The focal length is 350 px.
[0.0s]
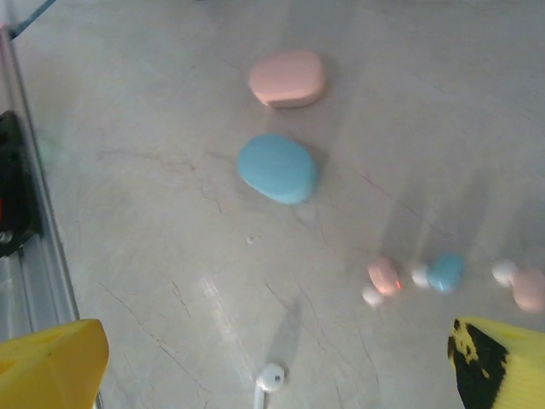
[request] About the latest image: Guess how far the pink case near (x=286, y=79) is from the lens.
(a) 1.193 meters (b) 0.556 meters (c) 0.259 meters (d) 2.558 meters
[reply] c
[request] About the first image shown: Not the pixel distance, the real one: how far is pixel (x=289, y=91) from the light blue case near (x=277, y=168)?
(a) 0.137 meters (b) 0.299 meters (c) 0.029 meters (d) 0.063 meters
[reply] d
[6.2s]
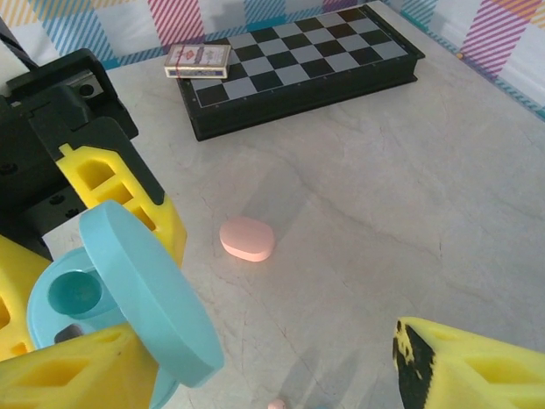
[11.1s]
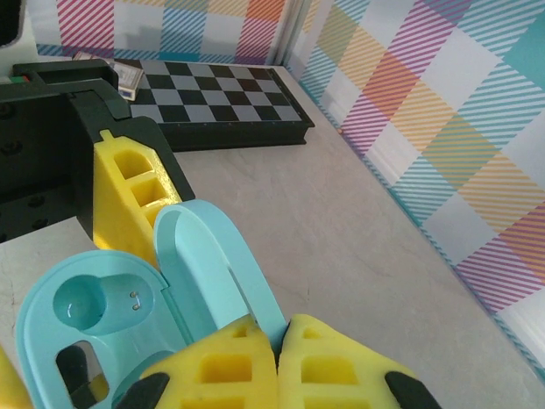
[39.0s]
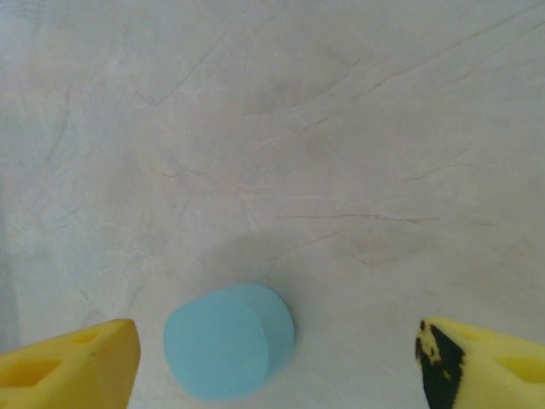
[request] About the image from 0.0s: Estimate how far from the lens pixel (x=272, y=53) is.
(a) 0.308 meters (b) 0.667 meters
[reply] a
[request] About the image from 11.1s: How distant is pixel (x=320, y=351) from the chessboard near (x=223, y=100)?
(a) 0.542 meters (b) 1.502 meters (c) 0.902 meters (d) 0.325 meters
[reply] a
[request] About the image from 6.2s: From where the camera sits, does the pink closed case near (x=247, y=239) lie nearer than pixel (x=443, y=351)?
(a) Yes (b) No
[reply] b
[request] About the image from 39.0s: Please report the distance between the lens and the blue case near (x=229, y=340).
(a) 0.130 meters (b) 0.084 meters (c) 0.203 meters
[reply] a
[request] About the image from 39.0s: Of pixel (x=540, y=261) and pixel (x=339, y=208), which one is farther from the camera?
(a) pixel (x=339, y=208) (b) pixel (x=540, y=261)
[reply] a
